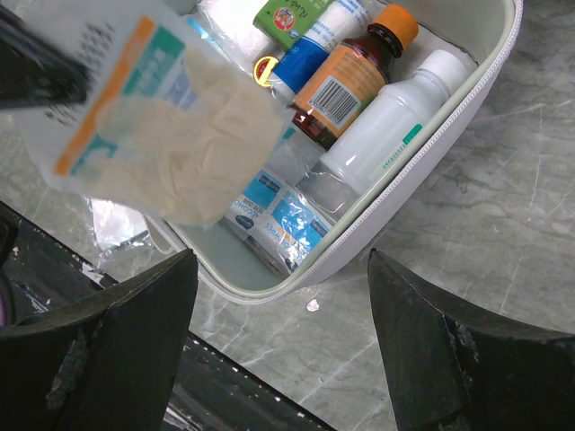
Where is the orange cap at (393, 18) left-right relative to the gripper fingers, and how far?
6.8 centimetres right
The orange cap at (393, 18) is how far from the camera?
About 22.4 centimetres
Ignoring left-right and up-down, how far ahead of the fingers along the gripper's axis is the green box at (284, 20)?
About 18.9 centimetres
